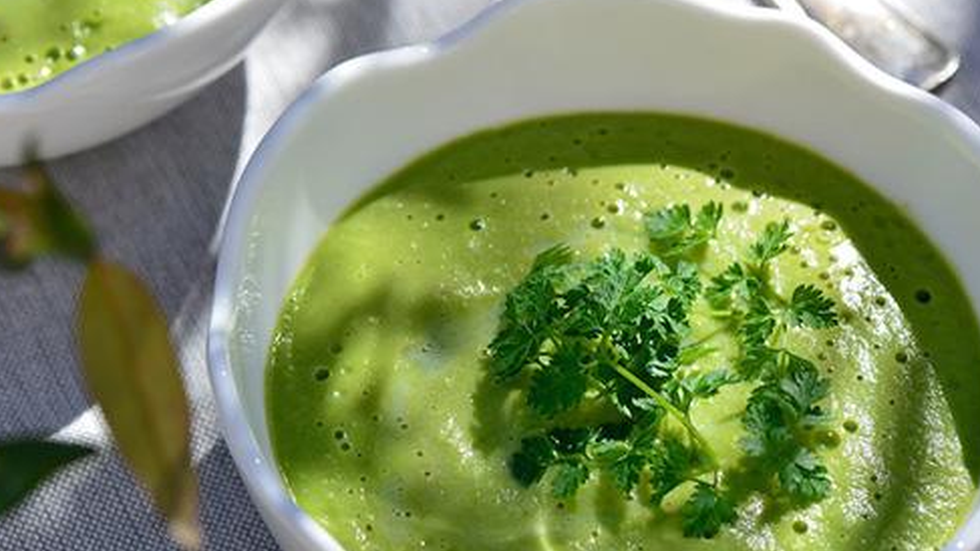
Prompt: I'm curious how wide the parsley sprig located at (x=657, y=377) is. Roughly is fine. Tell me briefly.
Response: Looks like 0.05m.

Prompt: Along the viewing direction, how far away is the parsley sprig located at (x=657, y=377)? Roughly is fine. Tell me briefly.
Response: Somewhere near 0.49m.

